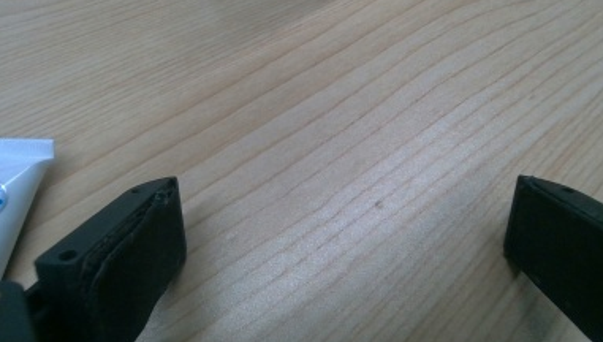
Prompt: Compare the depth of point <265, 179> and point <146, 309>; which is closer to the camera?
Response: point <146, 309>

Prompt: Compare the depth of point <519, 76> and point <288, 220>; which is closer to the camera?
Response: point <288, 220>

Prompt: What depth would a depth sensor at the camera report for point <461, 60> (meters)? Just the number.
Response: 0.127

Prompt: What is the depth value of point <358, 295> (meters)? Just the number.
Response: 0.091

Prompt: Depth of point <364, 171> from the viewer (meters)? Just the number.
Response: 0.107

Prompt: distance point <519, 76> and point <364, 171>
Use meters. Just the number.
Response: 0.071

